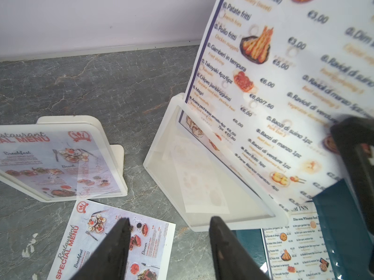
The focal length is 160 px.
Question: In this image, is the pink menu at pixel (38,160) less than 0.26 meters from the tips of the fingers?
Answer: Yes

